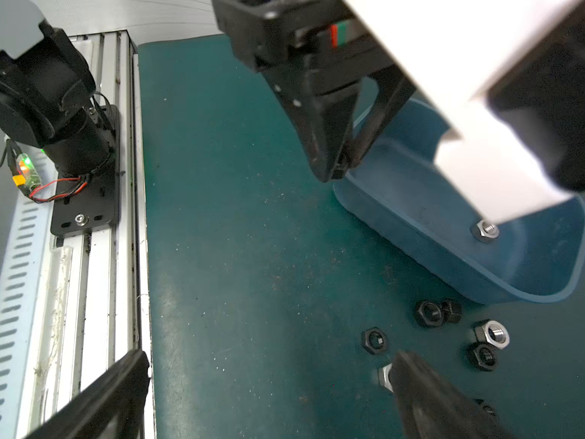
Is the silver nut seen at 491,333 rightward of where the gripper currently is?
yes
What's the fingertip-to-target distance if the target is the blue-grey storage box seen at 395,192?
319 mm
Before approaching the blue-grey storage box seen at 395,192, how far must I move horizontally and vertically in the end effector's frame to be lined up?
right by 175 mm and down by 34 mm
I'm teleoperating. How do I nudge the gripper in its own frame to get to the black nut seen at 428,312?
right by 171 mm, down by 112 mm and forward by 139 mm
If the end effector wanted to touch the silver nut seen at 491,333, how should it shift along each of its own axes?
right by 232 mm, down by 126 mm and forward by 126 mm
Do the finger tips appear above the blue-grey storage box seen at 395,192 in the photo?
no
